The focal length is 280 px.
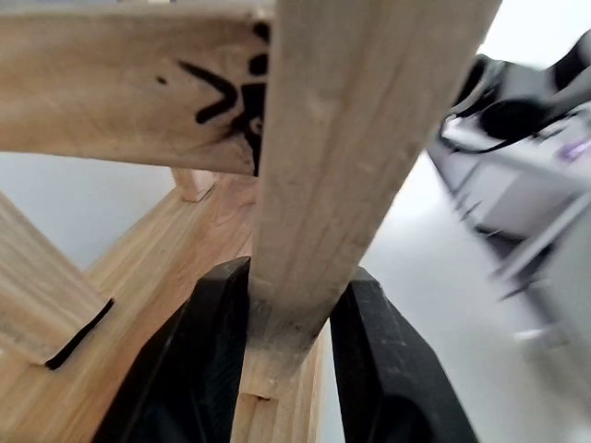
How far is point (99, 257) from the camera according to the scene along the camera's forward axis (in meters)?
0.21

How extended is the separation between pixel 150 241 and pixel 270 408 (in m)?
0.16

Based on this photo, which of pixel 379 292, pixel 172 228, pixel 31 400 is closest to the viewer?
pixel 379 292

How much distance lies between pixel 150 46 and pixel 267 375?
105mm

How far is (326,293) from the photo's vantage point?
0.221 feet

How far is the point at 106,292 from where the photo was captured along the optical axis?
0.19 metres

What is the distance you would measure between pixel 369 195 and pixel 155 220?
0.774 ft

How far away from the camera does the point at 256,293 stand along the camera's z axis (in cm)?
7.0

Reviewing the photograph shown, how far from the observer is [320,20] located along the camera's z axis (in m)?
0.04

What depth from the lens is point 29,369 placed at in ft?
0.48

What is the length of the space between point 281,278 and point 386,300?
1.02 inches

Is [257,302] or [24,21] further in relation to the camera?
[257,302]

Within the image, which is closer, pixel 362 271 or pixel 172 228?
pixel 362 271

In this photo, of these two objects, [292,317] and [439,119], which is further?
[292,317]

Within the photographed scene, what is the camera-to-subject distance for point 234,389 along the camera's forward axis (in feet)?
0.24

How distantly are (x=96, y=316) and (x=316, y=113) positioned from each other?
0.19 meters

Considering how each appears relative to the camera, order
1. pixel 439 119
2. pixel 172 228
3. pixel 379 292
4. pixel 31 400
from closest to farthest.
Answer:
pixel 439 119, pixel 379 292, pixel 31 400, pixel 172 228

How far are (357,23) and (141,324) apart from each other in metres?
0.18

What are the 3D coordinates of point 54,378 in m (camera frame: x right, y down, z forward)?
(-0.126, 0.072, 0.145)

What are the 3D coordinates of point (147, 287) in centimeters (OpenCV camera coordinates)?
(-10.3, 3.2, 19.4)

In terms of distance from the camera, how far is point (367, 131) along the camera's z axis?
45 mm

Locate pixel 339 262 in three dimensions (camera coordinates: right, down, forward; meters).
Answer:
(0.009, 0.005, 0.060)

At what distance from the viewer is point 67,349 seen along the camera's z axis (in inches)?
6.13
